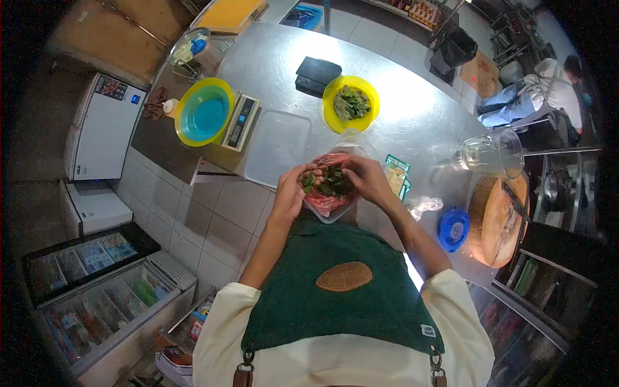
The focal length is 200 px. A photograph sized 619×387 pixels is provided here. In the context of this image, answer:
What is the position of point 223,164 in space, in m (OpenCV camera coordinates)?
(-0.335, -0.120, 0.718)

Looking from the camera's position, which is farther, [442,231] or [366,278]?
[442,231]

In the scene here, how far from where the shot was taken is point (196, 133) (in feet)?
1.638

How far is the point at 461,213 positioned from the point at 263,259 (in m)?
0.669

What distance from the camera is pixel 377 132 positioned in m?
0.559

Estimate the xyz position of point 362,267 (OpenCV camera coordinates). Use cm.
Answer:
(8.4, 11.4, 28.9)

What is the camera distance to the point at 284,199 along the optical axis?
428 mm

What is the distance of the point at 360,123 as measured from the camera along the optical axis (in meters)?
0.562

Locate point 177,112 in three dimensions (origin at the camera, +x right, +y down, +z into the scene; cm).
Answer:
(-42.9, -27.0, 50.2)

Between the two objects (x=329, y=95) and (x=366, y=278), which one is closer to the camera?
(x=366, y=278)

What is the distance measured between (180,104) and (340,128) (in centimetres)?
53.3

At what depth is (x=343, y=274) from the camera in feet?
0.901

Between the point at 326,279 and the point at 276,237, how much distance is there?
0.583 ft

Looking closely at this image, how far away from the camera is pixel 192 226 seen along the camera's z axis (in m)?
1.574

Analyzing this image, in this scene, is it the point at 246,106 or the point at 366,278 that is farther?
the point at 246,106

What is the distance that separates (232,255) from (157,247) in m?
0.928

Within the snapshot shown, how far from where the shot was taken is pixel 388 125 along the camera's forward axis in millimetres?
556

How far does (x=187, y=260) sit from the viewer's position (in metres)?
1.595

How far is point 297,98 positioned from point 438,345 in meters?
0.692

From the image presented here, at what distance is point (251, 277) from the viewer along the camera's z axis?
415 mm

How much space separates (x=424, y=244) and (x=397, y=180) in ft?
0.805
